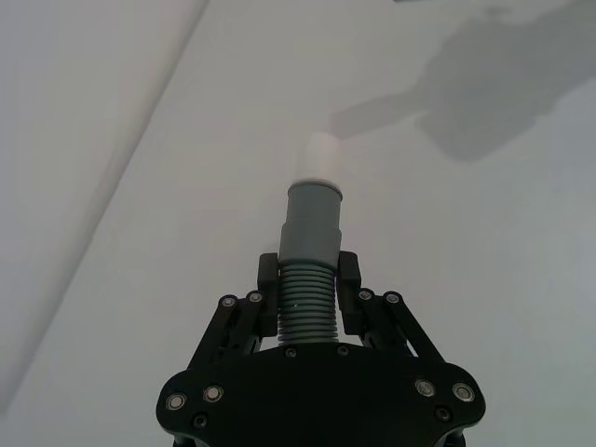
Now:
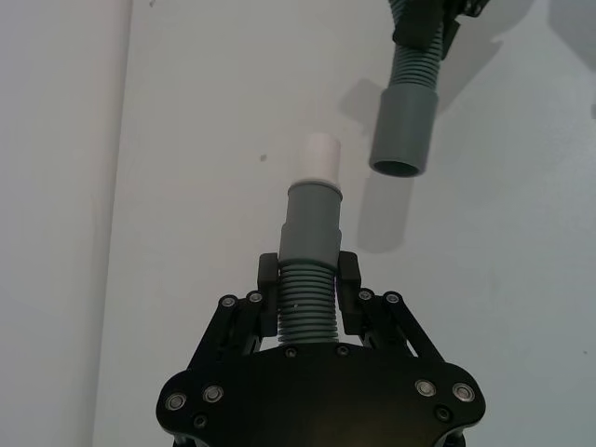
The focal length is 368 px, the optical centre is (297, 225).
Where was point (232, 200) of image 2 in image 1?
[270, 187]
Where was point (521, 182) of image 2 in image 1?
[572, 258]
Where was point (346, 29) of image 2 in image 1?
[430, 64]
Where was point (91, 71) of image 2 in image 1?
[168, 26]
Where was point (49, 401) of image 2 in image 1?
[17, 327]
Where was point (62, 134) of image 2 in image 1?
[121, 74]
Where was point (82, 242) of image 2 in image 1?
[105, 181]
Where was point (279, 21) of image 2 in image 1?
[365, 38]
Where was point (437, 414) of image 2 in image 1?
on the gripper
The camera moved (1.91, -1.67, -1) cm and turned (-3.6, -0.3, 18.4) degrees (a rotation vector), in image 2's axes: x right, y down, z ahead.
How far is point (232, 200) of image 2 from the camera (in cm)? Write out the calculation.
Same point in image 1: (270, 187)
Lens distortion: small
Corrected for the turn = (270, 187) rotated by (3.6, 0.3, -18.4) degrees = (257, 174)
Disparity in y = 174 - 200 = -26 px
Pixels from centre = 174 - 225 = -51 px
Depth = (focal length * move down - pixels from centre * move ahead) / disparity = (368 * (-1.67) - (-51) * (-1)) / (-26) = (-614.56 - 51) / (-26) = -665.56 / (-26) = 25.6 cm
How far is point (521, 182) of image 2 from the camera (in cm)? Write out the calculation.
Same point in image 1: (572, 258)
Lens distortion: small
Corrected for the turn = (572, 258) rotated by (3.6, 0.3, -18.4) degrees = (569, 146)
Disparity in x = 569 - 521 = 48 px
Pixels from centre = 569 - 297 = 272 px
Depth = (focal length * move right - pixels from centre * move ahead) / disparity = (368 * 1.91 - 272 * (-1)) / 48 = (702.88 - (-272)) / 48 = 974.88 / 48 = 20.3 cm
